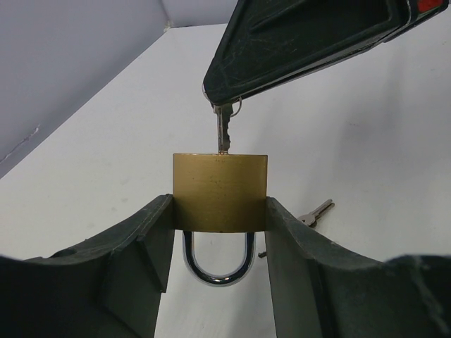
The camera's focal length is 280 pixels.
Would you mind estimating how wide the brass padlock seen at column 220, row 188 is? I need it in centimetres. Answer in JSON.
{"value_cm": 4.7}
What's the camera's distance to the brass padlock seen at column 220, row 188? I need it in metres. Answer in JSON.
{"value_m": 0.138}
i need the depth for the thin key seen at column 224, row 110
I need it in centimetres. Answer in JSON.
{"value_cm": 13.6}
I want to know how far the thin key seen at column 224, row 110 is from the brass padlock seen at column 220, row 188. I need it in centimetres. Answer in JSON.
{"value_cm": 3.8}
